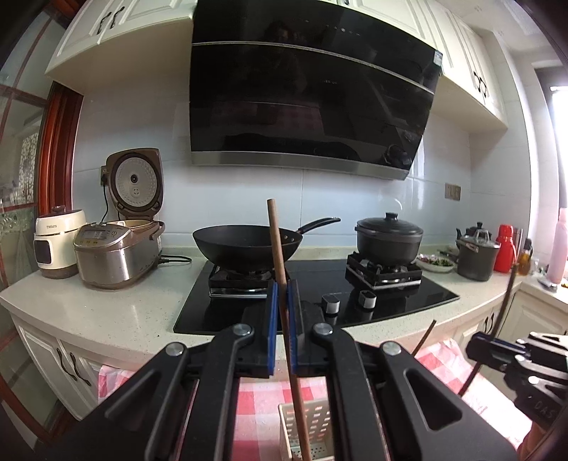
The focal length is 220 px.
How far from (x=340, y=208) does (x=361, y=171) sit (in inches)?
7.70

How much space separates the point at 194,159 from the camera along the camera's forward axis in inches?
28.13

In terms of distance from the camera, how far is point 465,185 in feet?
3.475

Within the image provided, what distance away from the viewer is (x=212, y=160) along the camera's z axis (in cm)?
73.0

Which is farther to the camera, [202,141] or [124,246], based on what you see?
[202,141]

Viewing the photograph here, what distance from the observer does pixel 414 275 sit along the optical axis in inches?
24.79

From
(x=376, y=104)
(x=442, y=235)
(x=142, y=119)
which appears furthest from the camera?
(x=442, y=235)

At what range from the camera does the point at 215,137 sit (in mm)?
671

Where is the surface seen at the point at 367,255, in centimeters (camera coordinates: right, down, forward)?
(26.9, 7.0, 66.5)

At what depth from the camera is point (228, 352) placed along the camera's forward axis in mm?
69

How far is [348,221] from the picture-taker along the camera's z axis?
0.961 metres

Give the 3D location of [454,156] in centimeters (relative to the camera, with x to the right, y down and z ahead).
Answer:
(107.6, -48.5, 100.5)

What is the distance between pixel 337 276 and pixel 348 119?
55.2 centimetres

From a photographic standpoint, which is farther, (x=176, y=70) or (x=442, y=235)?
(x=442, y=235)

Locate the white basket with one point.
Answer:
(317, 421)

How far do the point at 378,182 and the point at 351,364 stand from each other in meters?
1.026

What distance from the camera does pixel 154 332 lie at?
0.361m

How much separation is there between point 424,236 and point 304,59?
1.078 meters
